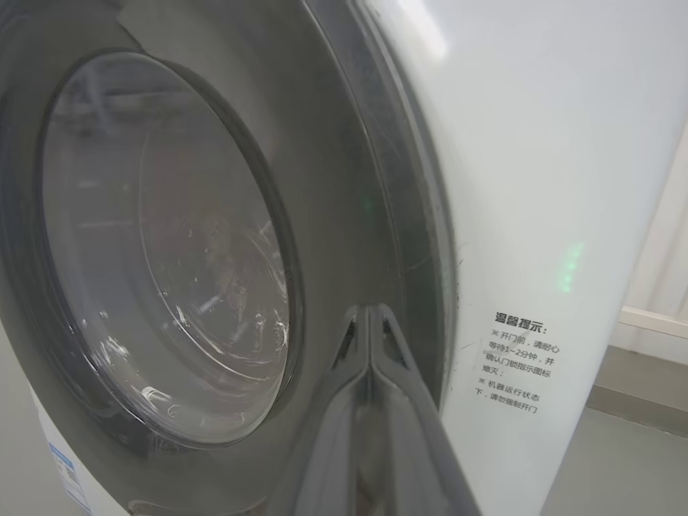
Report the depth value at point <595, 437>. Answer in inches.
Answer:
28.2 inches or so.
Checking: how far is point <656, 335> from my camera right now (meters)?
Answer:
Around 0.949 meters.
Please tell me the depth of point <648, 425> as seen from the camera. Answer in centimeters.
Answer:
The camera is 74.8 centimeters from point <648, 425>.
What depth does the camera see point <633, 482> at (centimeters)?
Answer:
It's about 60.6 centimeters away.
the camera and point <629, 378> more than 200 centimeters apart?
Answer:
nope
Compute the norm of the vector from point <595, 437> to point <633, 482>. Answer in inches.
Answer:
It comes to 4.6 inches.
